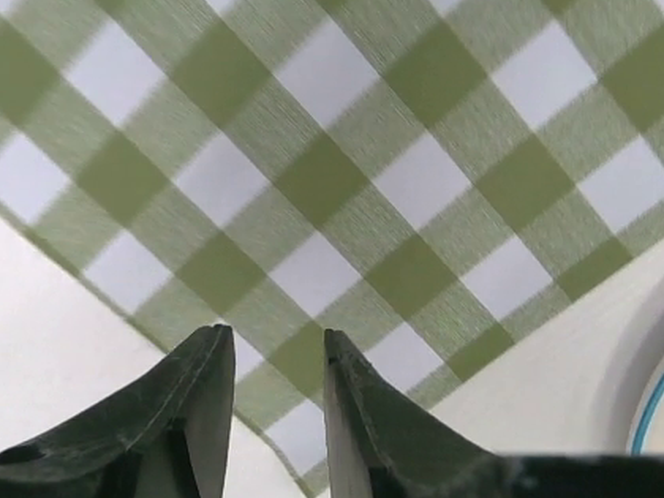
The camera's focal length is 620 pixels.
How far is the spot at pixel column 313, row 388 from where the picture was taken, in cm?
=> It's 24.1 cm away.
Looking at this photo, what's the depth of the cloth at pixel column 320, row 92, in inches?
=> Its depth is about 7.9 in.
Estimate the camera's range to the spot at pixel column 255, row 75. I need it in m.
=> About 0.199 m from the camera.
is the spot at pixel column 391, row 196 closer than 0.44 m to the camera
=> Yep.
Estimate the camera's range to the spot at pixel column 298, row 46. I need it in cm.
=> Its depth is about 19.5 cm.
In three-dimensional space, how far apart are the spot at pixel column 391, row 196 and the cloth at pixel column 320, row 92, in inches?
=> Roughly 1.7 in in a straight line.
